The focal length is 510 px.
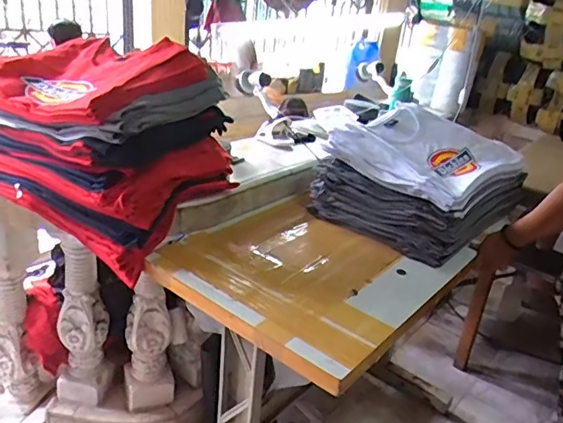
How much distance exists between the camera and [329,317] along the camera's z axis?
3.233 feet

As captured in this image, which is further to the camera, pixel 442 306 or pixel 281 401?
pixel 442 306

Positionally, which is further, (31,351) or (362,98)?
(362,98)

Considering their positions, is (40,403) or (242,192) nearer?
(242,192)

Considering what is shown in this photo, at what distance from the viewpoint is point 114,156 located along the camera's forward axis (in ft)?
3.279

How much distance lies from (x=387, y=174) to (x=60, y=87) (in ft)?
2.671

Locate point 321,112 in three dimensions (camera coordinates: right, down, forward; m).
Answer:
(0.147, -0.359, 1.863)

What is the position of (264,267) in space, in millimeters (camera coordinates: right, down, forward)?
(-38, 126, 1139)

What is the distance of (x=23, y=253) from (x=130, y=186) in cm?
54.0

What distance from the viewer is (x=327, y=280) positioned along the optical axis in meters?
1.085

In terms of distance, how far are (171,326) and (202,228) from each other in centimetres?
42.3

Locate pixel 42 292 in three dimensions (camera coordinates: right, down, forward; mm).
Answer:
(-717, 244, 1520)

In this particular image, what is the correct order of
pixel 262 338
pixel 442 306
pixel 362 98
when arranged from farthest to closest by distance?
pixel 442 306 > pixel 362 98 > pixel 262 338

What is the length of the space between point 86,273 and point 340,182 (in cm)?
72.4

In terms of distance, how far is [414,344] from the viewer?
2.045 m

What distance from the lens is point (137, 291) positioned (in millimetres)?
1408

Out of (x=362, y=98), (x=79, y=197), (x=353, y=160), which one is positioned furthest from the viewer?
(x=362, y=98)

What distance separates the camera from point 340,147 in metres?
1.318

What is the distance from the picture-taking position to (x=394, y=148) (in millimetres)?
1365

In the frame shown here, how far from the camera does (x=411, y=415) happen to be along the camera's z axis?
1.765m

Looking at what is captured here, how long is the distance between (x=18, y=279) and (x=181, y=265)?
0.605m

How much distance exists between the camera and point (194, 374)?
1.597 metres

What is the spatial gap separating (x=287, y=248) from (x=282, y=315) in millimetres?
261
